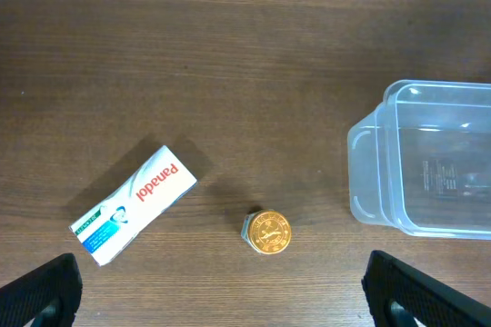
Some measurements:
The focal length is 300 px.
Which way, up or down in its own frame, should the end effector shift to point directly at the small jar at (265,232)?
down
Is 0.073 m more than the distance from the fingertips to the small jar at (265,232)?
no
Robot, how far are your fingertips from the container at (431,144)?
14.1 in
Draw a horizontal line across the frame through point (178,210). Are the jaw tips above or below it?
below
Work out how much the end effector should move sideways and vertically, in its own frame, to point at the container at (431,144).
right: 9.7 in, then down: 2.4 in
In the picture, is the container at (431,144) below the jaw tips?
no
